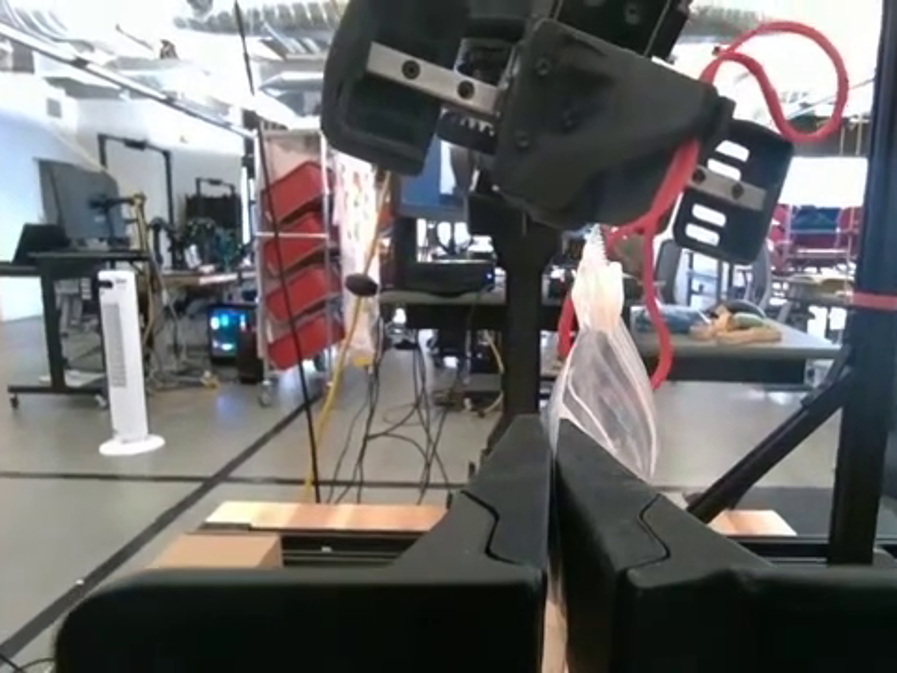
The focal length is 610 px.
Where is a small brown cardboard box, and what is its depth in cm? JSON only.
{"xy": [199, 550], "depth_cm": 61.5}
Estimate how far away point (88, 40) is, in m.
4.775
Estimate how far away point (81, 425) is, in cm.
362.7
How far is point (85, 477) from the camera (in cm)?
289.6
